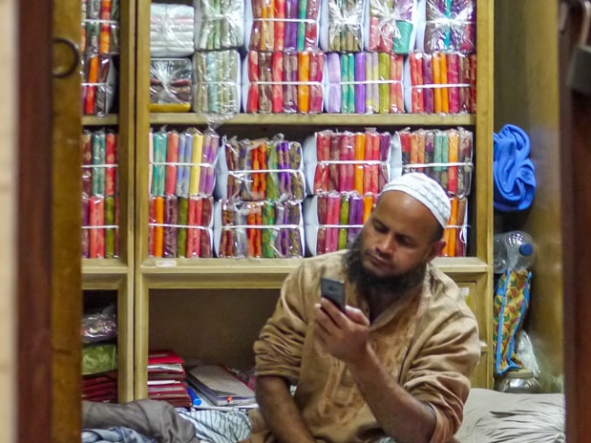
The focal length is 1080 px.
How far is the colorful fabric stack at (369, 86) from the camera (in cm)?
385.9
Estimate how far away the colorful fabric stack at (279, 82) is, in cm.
383.8
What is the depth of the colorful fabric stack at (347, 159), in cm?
385.4
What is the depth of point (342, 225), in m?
3.854
